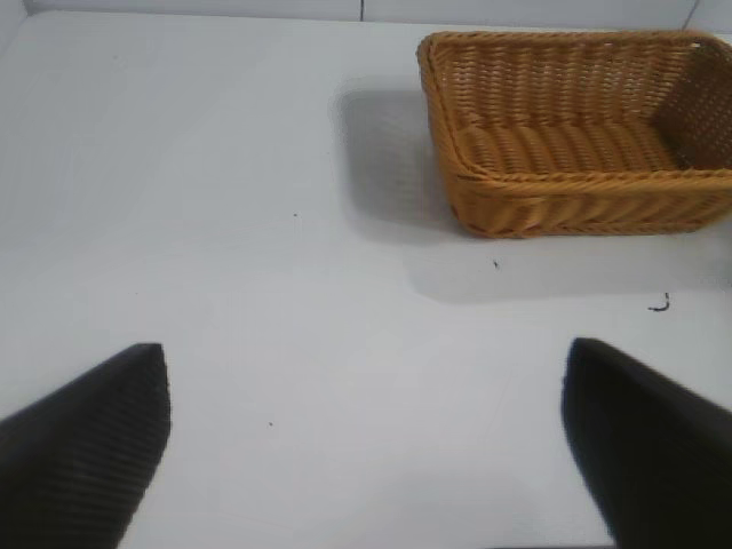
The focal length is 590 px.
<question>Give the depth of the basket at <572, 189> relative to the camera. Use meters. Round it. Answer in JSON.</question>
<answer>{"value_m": 0.40}</answer>
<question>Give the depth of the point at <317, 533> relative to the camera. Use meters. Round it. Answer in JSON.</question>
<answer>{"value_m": 0.34}</answer>
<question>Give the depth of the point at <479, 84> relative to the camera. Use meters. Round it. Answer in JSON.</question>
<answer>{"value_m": 0.54}</answer>
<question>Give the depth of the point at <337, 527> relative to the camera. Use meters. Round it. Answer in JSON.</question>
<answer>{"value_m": 0.34}</answer>
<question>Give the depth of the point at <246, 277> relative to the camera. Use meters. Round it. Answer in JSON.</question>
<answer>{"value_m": 0.44}</answer>
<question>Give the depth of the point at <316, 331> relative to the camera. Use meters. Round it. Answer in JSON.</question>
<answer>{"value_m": 0.42}</answer>
